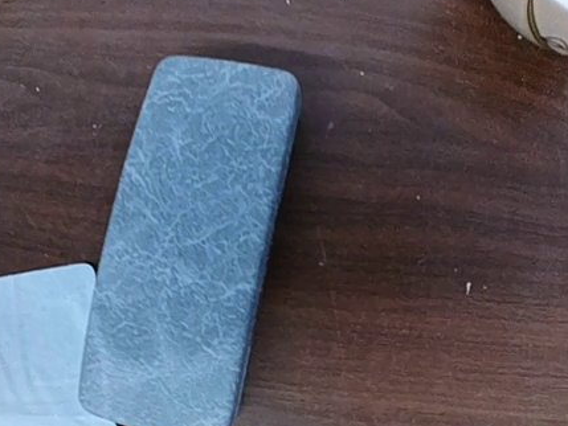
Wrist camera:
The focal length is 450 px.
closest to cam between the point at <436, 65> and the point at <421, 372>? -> point at <421, 372>
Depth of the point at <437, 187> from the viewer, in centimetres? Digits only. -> 21.1
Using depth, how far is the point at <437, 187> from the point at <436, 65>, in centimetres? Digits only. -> 6.9
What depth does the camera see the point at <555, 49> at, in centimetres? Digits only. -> 19.7
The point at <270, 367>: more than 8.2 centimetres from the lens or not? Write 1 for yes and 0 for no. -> 1
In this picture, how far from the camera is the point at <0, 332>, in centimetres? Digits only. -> 20.1
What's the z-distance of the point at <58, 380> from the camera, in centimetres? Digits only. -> 19.5
